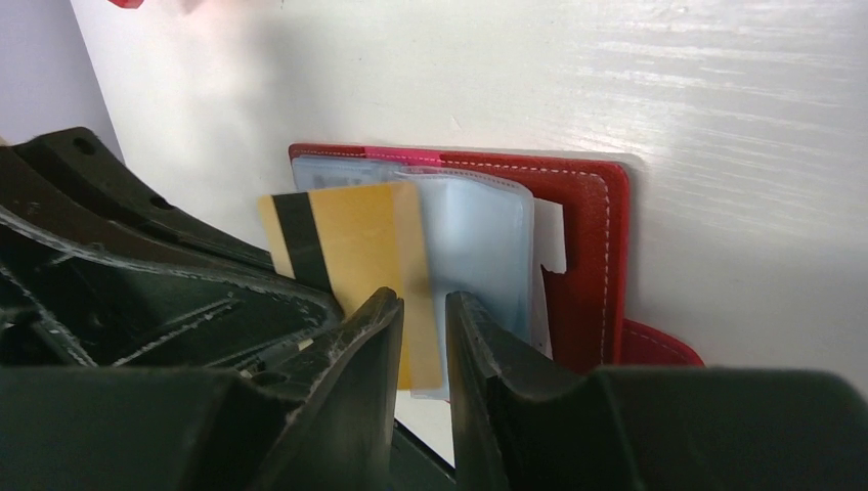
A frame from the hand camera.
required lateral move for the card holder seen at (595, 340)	Right.
